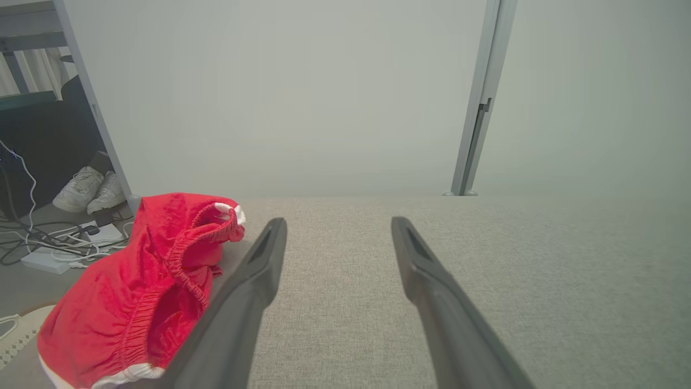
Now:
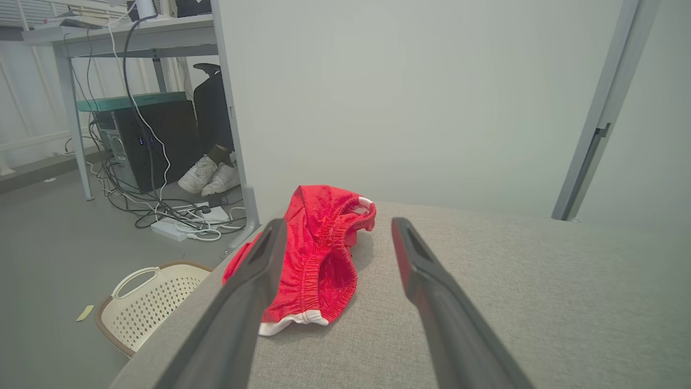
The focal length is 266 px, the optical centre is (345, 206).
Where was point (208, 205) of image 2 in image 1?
[96, 224]
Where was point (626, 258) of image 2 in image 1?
[504, 228]
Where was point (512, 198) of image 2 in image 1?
[415, 178]
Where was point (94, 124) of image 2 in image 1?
out of view
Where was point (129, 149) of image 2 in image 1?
out of view
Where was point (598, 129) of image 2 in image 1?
[481, 105]
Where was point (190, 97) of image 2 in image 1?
[59, 97]
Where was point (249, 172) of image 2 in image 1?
[132, 180]
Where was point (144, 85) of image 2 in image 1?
[0, 86]
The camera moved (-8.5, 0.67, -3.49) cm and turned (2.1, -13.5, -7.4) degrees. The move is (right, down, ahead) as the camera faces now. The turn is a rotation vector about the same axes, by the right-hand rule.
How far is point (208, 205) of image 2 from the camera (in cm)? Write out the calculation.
In image 1: (96, 224)
Lens distortion: too large to triangulate
Depth ~ 128.7 cm
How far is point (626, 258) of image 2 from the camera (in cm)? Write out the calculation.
In image 1: (504, 228)
Lens distortion: too large to triangulate
Depth ~ 34.1 cm
